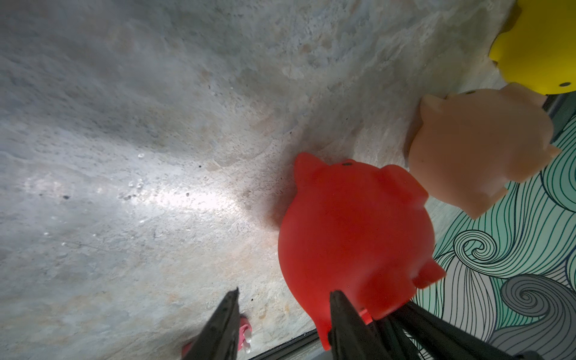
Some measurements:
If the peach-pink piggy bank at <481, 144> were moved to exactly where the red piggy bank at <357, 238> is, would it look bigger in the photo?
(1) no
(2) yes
2
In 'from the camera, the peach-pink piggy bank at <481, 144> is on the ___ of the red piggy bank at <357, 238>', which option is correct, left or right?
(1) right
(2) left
1
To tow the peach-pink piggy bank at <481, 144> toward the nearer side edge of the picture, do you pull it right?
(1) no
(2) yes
2
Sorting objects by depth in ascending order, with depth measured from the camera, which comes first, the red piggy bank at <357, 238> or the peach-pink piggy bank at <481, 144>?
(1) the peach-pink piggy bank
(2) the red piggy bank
2
